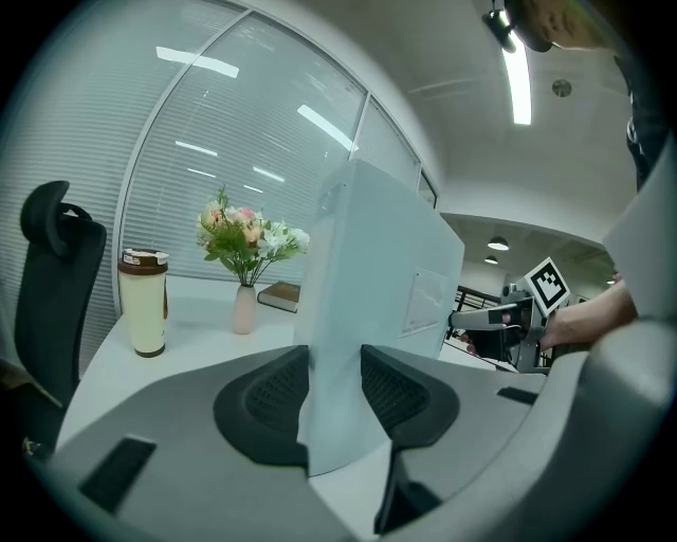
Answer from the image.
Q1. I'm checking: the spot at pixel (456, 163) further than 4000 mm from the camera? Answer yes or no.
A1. no

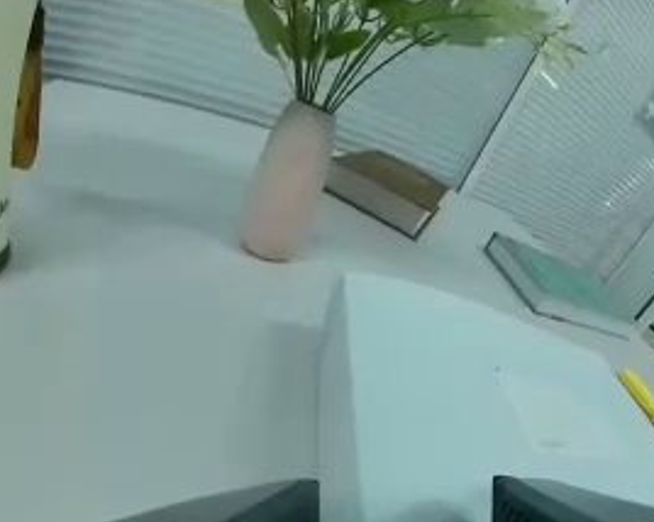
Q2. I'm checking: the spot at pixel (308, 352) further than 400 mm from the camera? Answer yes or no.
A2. no

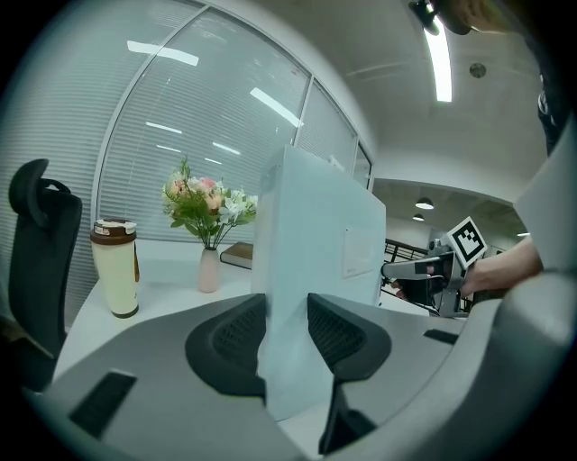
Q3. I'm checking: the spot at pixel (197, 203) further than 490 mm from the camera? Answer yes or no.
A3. no

